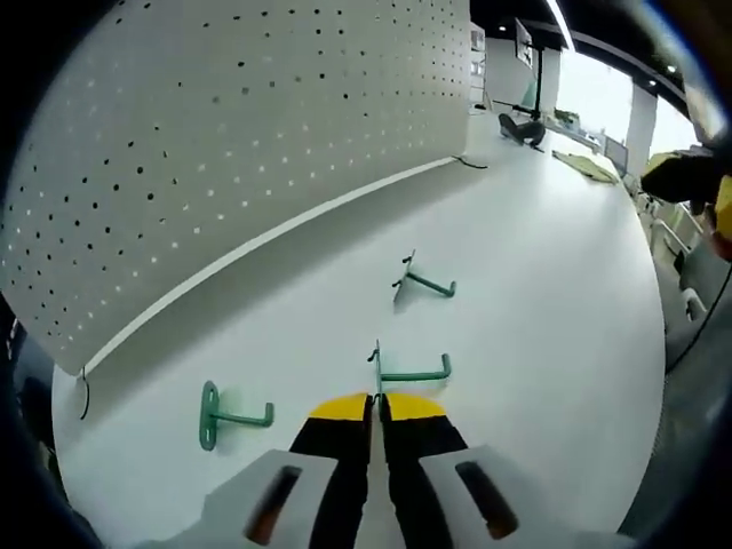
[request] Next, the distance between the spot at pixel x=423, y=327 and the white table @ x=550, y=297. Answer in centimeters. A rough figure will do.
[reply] 12
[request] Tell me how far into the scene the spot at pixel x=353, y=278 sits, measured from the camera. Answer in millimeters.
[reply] 193
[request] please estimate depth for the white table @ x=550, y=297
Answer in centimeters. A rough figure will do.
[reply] 17
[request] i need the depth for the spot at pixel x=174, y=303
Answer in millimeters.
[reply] 181
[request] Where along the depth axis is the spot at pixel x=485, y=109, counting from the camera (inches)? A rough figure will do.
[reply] 55
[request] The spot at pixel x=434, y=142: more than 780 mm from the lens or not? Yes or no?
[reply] no
